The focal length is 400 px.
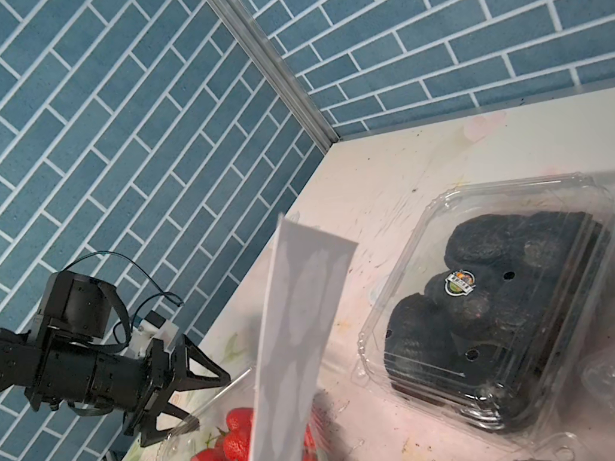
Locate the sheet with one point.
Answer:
(300, 337)

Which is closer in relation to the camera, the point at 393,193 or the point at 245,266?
the point at 393,193

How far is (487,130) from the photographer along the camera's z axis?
598 millimetres

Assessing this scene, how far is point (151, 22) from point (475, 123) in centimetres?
52.9

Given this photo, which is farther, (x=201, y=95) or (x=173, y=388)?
(x=201, y=95)

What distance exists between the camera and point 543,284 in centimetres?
31.3

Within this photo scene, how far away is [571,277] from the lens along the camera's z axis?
316 mm

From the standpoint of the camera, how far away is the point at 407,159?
0.670 meters

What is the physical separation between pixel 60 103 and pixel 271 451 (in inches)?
26.93

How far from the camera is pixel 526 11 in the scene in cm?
54.8

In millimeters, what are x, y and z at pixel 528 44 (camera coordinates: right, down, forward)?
(255, -202, 575)

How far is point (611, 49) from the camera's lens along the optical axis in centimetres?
53.4

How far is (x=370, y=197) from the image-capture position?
2.180ft

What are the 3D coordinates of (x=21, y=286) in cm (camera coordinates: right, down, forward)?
(-45.9, 8.2, 57.1)

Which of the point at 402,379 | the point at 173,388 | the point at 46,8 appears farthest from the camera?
the point at 46,8

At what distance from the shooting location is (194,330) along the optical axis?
76.1cm

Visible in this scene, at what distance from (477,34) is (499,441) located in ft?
1.533

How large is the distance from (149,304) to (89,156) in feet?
0.857
